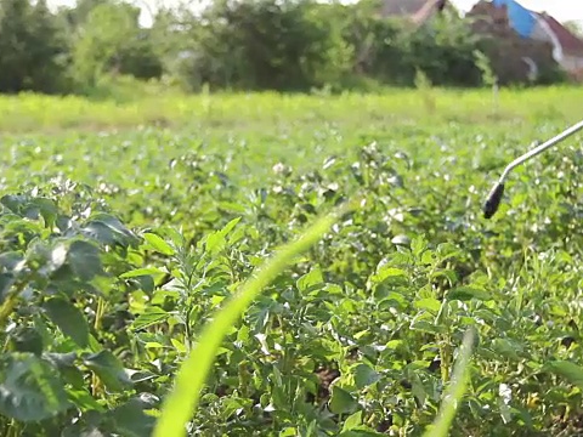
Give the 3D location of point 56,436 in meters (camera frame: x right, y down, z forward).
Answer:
(-0.33, 0.31, 1.31)

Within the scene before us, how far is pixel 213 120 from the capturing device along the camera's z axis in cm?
1745

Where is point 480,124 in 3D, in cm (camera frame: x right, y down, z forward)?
(336, -168, 1639)

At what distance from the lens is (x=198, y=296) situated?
1.75m

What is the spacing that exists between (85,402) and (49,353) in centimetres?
10

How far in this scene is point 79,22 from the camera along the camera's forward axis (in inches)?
1601

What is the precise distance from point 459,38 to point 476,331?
29.8m

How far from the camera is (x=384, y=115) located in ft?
60.4

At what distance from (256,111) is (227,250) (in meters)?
16.6

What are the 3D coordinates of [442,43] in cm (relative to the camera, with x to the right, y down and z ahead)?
(501, -581, 3054)

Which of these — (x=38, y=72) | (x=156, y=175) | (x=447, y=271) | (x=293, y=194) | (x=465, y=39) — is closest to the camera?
(x=447, y=271)

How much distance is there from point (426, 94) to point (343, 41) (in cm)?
1120

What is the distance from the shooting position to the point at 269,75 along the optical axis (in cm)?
2882

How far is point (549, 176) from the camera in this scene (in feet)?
13.1

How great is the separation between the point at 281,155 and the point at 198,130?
539 cm

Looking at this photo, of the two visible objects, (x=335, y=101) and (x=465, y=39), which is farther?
(x=465, y=39)

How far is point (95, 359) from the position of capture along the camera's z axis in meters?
1.32

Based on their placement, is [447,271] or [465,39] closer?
[447,271]

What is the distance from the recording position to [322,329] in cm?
191

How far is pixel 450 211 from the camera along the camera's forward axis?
3.46 m

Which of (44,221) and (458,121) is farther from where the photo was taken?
(458,121)

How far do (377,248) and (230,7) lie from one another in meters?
25.9

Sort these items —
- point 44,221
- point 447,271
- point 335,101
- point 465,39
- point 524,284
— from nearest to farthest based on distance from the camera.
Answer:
point 44,221
point 447,271
point 524,284
point 335,101
point 465,39
